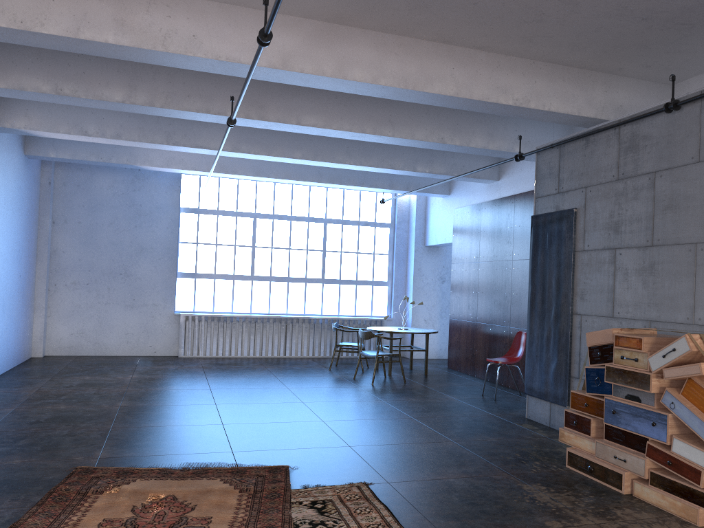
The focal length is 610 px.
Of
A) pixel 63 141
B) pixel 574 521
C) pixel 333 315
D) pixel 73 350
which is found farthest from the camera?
pixel 333 315

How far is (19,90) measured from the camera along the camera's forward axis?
6.44 metres

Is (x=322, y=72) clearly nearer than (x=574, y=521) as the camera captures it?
No

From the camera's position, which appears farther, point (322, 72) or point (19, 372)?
point (19, 372)

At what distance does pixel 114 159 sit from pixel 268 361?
4.62 metres

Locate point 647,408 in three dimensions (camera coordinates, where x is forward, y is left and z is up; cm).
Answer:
(466, -207, -101)

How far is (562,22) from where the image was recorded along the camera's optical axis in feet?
17.8

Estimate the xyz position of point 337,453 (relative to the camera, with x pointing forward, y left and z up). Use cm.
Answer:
(559, 37, -162)

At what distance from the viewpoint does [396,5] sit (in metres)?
5.24

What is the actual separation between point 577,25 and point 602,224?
201 cm

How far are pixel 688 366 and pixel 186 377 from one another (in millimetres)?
7459

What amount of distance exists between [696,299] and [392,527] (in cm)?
325

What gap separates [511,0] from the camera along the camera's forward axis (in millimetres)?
5060

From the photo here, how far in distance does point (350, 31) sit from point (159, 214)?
767cm

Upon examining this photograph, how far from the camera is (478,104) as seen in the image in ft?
20.5

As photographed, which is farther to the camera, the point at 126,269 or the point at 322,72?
the point at 126,269

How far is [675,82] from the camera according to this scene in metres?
6.83

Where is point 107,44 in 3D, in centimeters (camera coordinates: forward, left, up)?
(506, 225, 194)

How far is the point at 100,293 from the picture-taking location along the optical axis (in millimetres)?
11759

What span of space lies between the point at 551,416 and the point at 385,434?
80.3 inches

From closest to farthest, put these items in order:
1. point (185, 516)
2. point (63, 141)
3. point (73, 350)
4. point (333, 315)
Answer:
point (185, 516) → point (63, 141) → point (73, 350) → point (333, 315)

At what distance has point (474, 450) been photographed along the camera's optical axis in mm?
5884

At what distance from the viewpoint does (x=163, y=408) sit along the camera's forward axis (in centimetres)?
725
